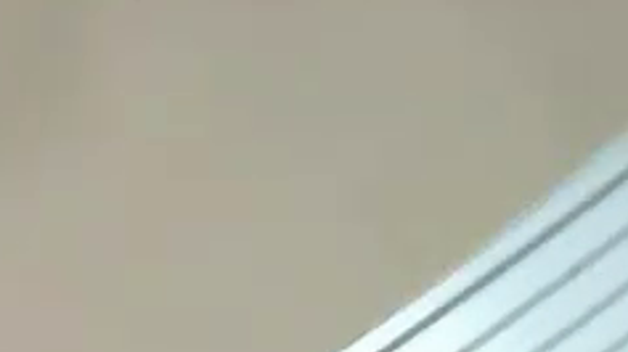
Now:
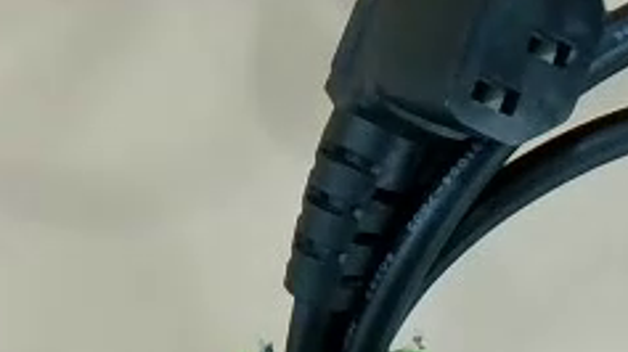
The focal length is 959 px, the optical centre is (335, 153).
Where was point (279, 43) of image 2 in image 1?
out of view
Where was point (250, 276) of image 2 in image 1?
out of view
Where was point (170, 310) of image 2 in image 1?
out of view
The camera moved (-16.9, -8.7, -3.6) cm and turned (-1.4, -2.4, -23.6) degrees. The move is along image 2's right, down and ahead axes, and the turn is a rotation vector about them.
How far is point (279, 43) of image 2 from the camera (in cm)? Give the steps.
Match in image 1: out of view, so can't triangulate
Depth ≈ 30.5 cm
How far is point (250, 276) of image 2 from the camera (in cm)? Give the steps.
Match in image 1: out of view, so can't triangulate
Depth ≈ 33.2 cm
